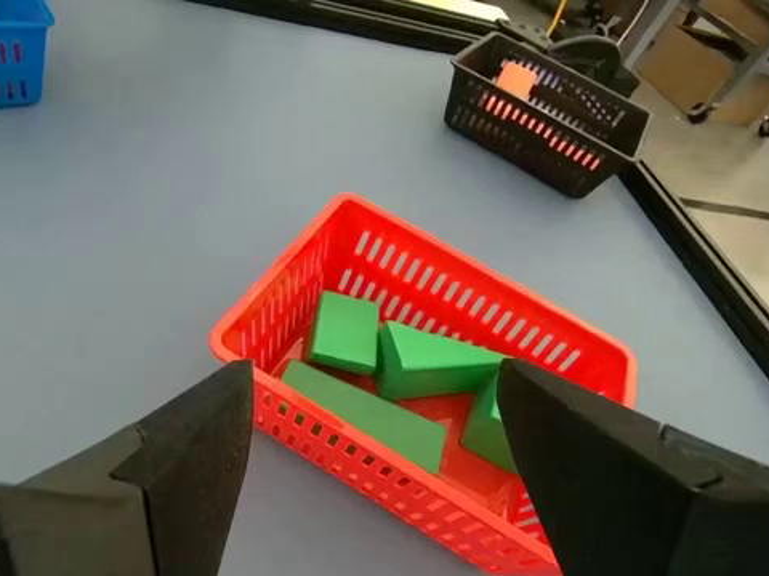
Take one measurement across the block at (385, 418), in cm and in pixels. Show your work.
Real size: about 7.4 cm
Edge pixels: (290, 361), (441, 452)
Size in pixels = sqrt((441 - 290)^2 + (452 - 361)^2) = 176 px
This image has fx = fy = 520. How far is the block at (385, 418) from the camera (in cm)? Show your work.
Distance = focal length * real size / size in pixels = 520 * 7.4 / 176 = 21.9 cm
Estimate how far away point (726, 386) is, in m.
0.315
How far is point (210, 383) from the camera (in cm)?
9.0
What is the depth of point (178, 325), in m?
0.243
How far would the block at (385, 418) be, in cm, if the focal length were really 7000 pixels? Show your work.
Distance = focal length * real size / size in pixels = 7000 * 7.4 / 176 = 294.3 cm
